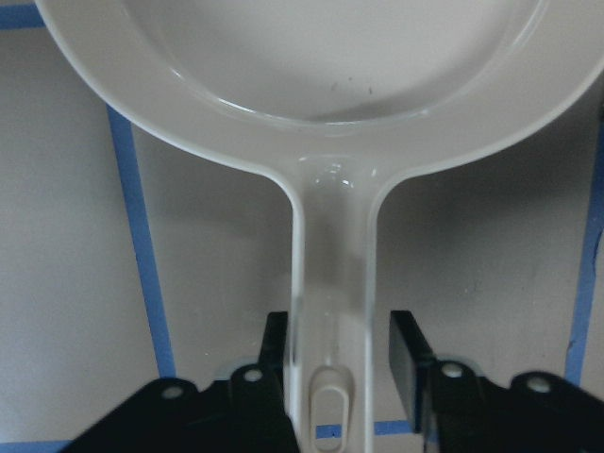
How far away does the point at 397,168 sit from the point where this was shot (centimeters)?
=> 16.6 centimeters
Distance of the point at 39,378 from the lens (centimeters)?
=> 25.5 centimeters
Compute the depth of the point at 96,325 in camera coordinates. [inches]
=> 9.6 inches
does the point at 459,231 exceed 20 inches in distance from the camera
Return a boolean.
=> False
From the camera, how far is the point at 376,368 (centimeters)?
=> 25.7 centimeters
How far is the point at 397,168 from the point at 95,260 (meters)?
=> 0.166 meters
